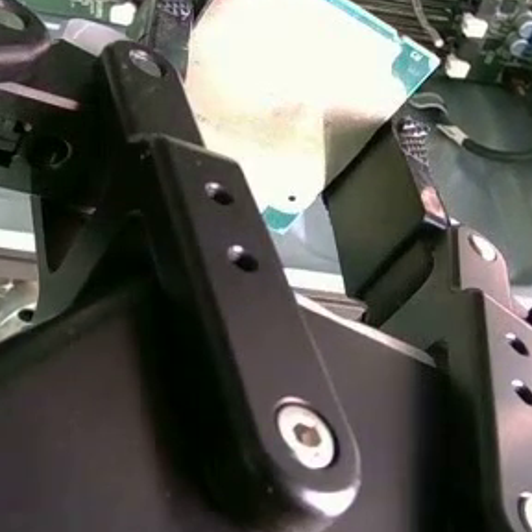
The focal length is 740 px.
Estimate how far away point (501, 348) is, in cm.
9.9
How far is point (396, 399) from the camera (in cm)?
9.1
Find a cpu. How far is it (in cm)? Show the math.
Pixel: (287, 98)
Edge pixels: (204, 3), (359, 146)
Apparent size = sqrt((359 - 204)^2 + (146 - 3)^2) = 211 px
Real size: about 4.3 cm
Depth = focal length * real size / apparent size = 740 * 4.3 / 211 = 15.1 cm
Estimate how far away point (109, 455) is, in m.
0.07
